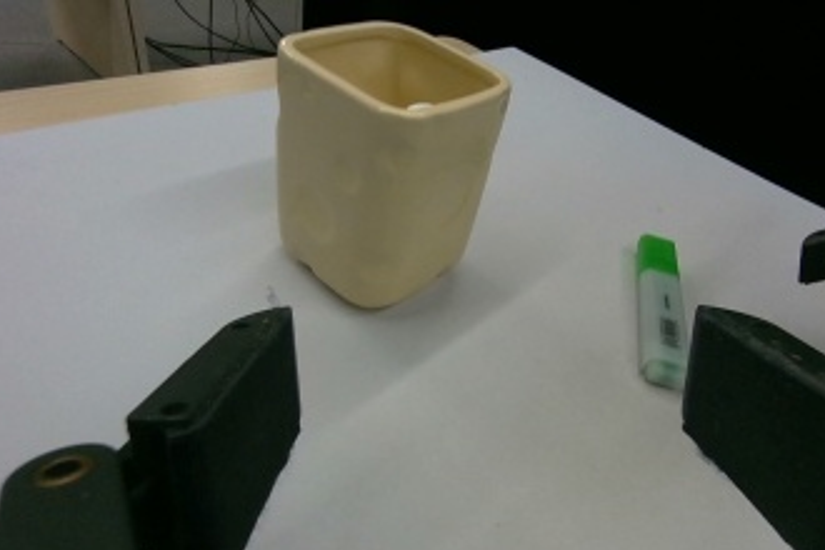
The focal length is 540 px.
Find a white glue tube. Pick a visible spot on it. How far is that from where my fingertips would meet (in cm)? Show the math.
Where the fingertips would meet: pixel (496, 336), depth ≈ 11.4 cm
White glue tube: pixel (661, 311), depth ≈ 30.6 cm
Ahead = object depth − fingertip depth = 30.6 − 11.4 = 19.2 cm
Right of the fingertips ≈ 11.0 cm
Down from the fingertips ≈ -0.1 cm
Total distance = √(ahead² + right² + down²) = √(19.2² + 11.0² + (-0.1)²) = 22.1 cm
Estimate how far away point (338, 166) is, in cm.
22.7
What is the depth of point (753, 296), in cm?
36.5
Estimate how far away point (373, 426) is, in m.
0.233
